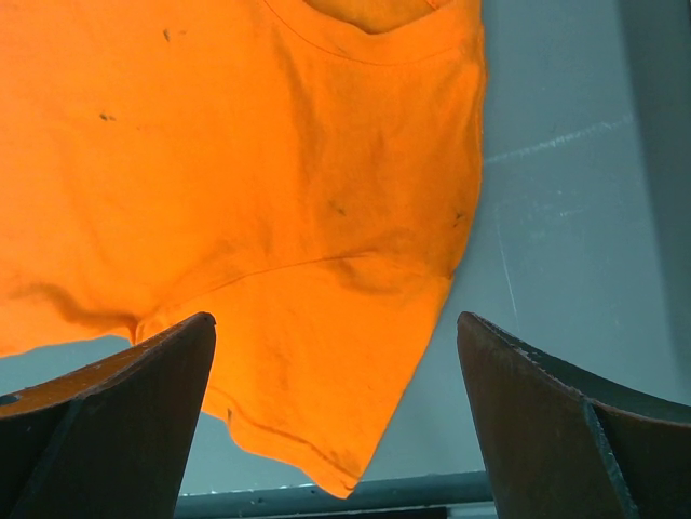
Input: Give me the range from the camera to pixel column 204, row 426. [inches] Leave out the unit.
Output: 12.0
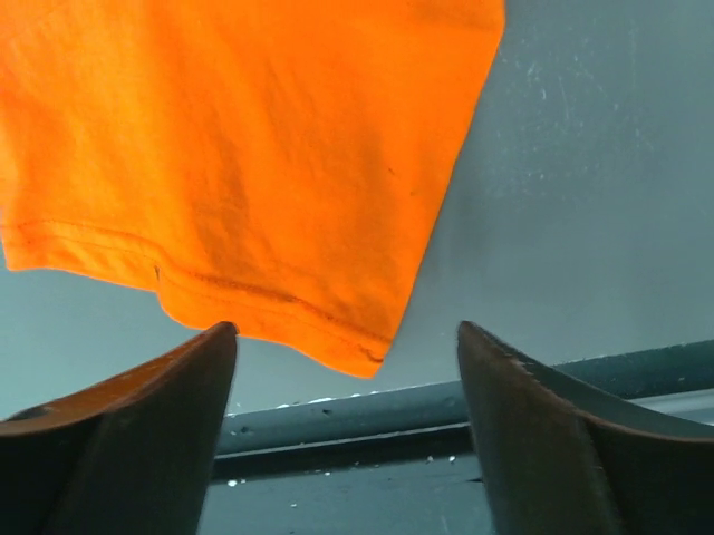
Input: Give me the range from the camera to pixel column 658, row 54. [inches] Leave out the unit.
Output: 4.9
